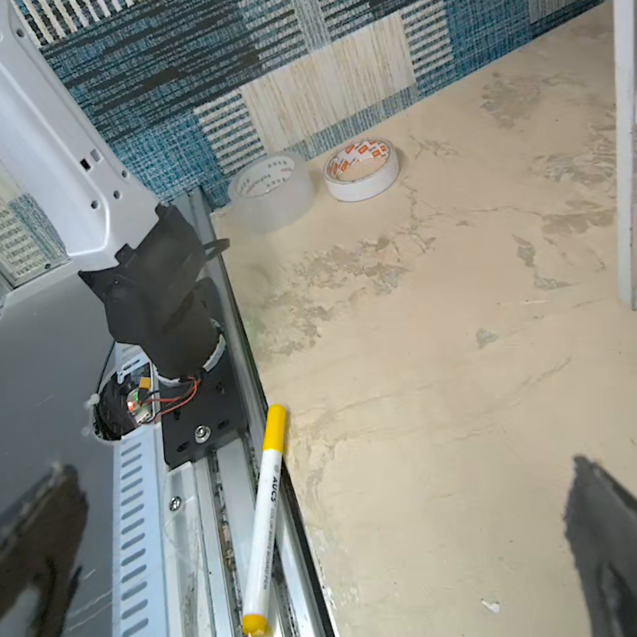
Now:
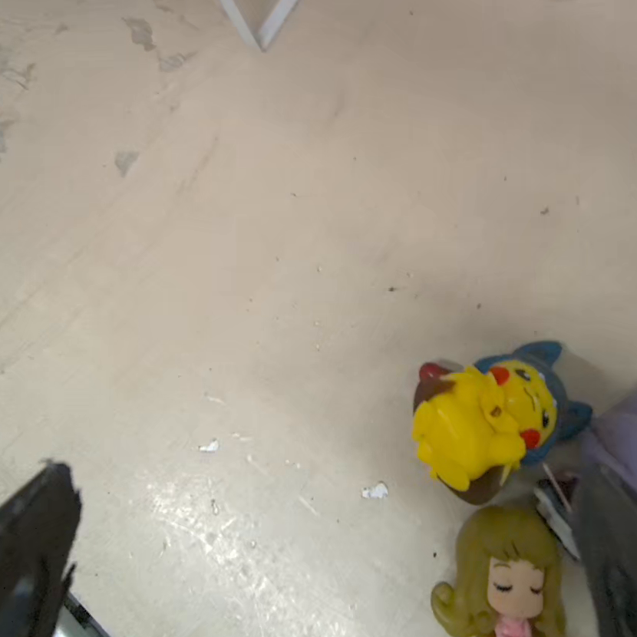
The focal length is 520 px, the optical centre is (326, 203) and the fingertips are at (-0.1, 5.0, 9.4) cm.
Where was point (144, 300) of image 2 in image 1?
[469, 451]
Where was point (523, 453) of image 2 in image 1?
out of view
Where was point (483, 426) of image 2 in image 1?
out of view
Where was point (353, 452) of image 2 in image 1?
out of view
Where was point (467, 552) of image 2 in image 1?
out of view
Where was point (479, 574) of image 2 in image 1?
out of view
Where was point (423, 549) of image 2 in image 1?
out of view
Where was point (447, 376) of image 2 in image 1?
out of view
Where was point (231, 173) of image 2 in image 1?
[575, 392]
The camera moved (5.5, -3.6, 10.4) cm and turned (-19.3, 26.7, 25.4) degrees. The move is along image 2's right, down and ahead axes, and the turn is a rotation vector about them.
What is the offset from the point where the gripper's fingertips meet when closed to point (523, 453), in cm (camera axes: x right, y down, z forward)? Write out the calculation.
Same point in image 1: out of view, so can't triangulate
Depth by eye ≈ 17.8 cm
Right of the camera ≈ 6.8 cm
Down from the camera ≈ 8.0 cm
Offset = (right, down, depth) - fingertips = (6.8, 8.0, 17.8) - (-0.1, 5.0, 9.4) = (6.9, 3.0, 8.4) cm
Between the fingers? no
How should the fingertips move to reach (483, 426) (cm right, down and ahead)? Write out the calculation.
Same point in image 1: out of view, so can't triangulate
Depth by eye ≈ 18.1 cm
Right of the camera ≈ 5.5 cm
Down from the camera ≈ 7.3 cm
Offset = (right, down, depth) - fingertips = (5.5, 7.3, 18.1) - (-0.1, 5.0, 9.4) = (5.6, 2.3, 8.7) cm
Between the fingers? no
